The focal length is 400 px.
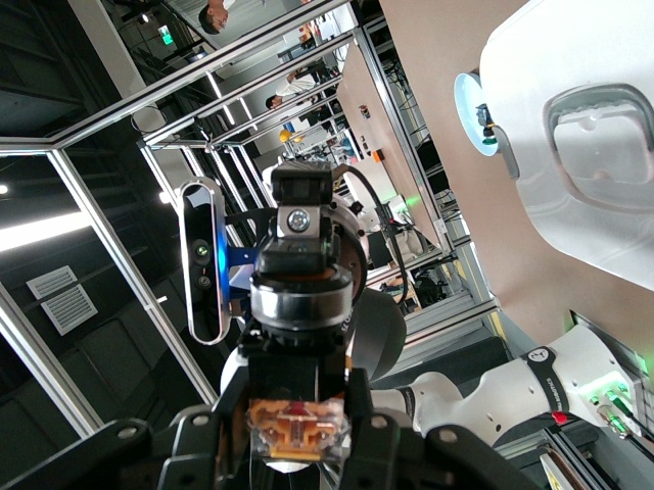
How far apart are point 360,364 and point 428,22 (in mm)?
809

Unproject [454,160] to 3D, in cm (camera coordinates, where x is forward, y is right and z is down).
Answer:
(119.2, 37.6, -26.0)

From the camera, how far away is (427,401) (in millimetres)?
827

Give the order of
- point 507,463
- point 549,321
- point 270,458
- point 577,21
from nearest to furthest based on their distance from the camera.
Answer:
1. point 507,463
2. point 270,458
3. point 577,21
4. point 549,321

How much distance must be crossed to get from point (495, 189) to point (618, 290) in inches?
15.84

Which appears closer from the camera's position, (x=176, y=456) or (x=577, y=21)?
(x=176, y=456)

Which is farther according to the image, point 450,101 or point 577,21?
point 450,101

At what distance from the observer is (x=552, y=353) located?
777 mm

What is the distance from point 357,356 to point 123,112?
1269 mm

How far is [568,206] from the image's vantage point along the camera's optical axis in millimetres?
362

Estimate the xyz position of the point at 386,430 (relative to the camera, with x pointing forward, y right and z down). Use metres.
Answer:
(0.112, 0.016, 0.052)

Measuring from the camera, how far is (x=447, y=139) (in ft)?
3.83

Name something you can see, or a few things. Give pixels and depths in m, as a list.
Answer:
- switch (294, 428): 0.138 m

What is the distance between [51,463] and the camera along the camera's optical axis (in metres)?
0.10

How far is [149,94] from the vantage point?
132.3 cm

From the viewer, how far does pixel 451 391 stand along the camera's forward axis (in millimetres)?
848

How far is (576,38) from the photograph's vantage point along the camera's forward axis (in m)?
0.26

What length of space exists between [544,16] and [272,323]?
302 mm
